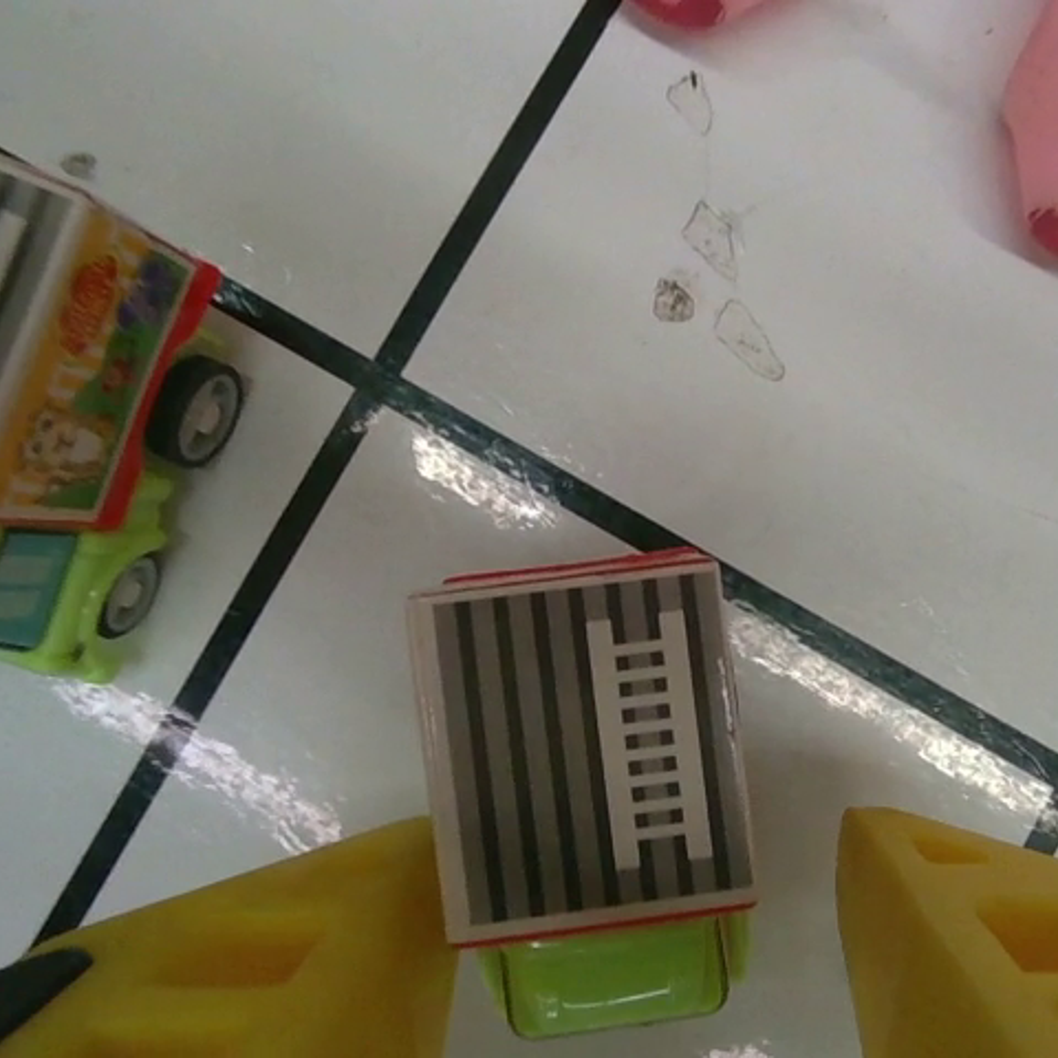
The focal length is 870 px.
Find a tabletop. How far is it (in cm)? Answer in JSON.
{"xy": [918, 441], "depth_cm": 10.9}
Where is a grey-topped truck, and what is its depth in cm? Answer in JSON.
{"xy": [583, 752], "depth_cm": 7.0}
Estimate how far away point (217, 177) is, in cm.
10.7
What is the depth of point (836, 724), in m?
0.107
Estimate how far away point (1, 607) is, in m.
0.083
